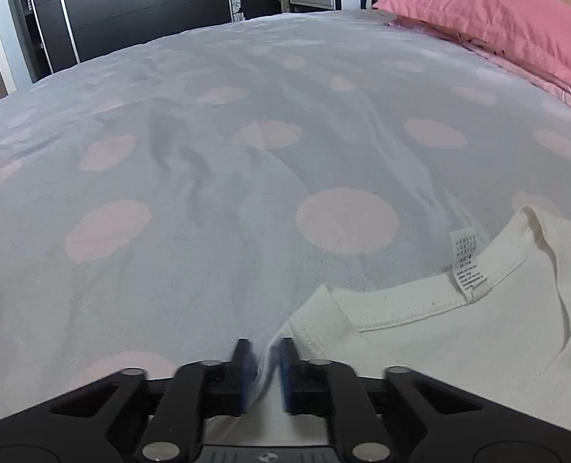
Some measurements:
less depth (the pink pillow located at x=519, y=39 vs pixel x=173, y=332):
pixel x=173, y=332
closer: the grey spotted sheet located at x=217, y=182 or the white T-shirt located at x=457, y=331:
the white T-shirt
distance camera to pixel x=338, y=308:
16.9 cm
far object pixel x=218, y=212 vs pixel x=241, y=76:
pixel x=241, y=76
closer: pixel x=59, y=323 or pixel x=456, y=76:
pixel x=59, y=323
